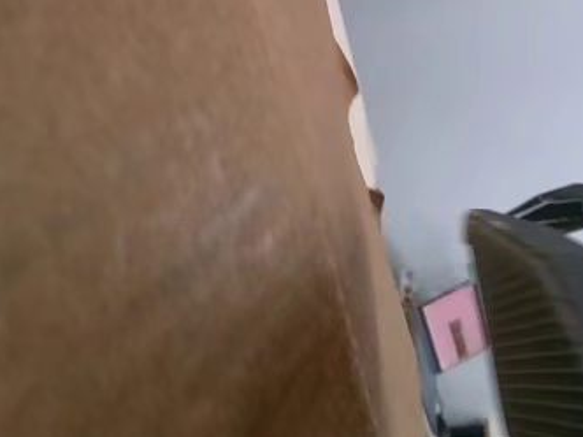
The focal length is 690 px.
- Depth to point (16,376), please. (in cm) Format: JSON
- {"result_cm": 5.0}
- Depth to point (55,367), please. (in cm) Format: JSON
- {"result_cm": 5.1}
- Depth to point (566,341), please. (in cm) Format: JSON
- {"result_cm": 6.8}
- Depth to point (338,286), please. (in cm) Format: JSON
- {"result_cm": 7.1}
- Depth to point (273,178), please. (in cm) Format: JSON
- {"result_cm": 6.2}
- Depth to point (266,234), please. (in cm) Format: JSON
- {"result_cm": 6.1}
